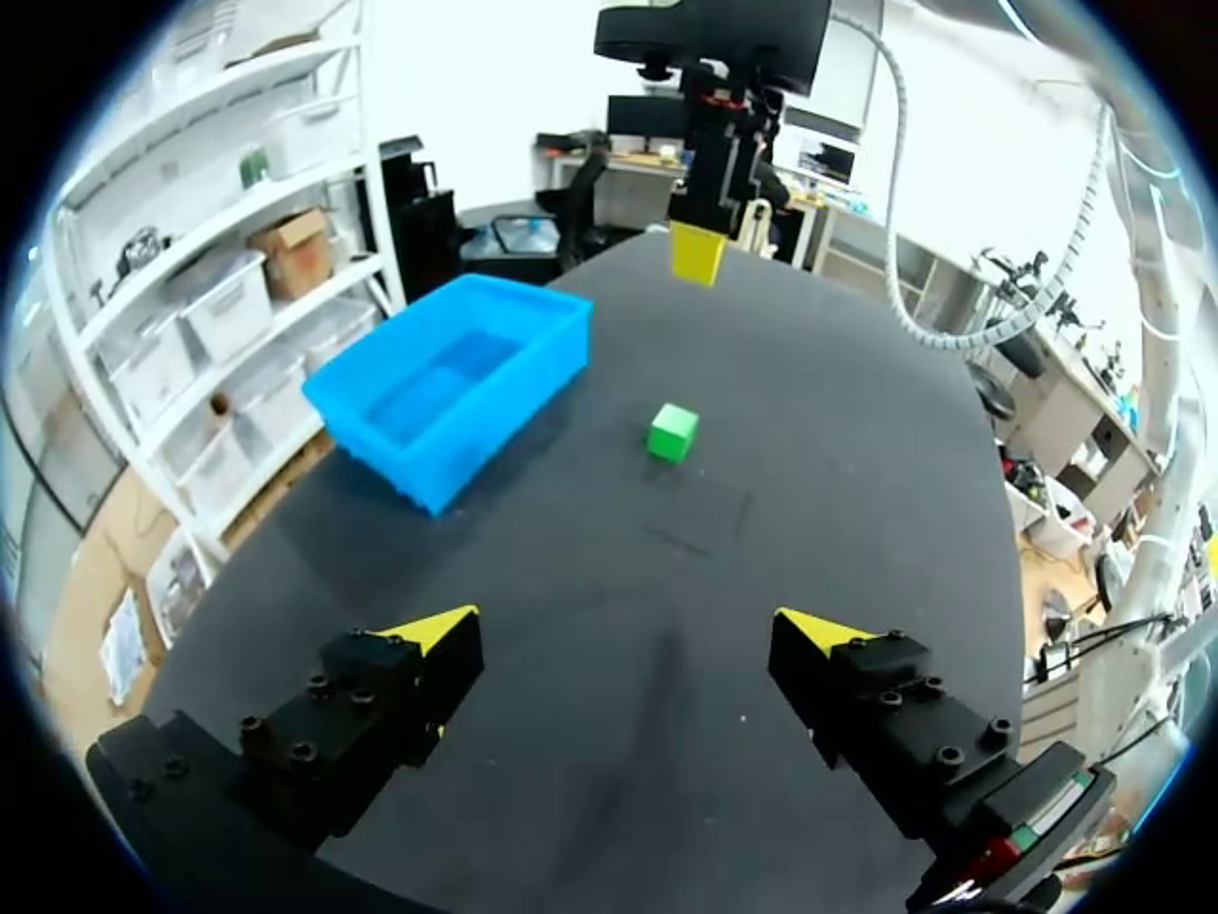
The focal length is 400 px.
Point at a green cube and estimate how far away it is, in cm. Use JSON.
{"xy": [674, 427], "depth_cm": 30.6}
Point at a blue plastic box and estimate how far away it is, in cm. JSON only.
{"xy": [432, 391], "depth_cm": 35.6}
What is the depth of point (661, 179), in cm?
232.4
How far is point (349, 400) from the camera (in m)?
0.305
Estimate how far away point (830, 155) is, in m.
1.826
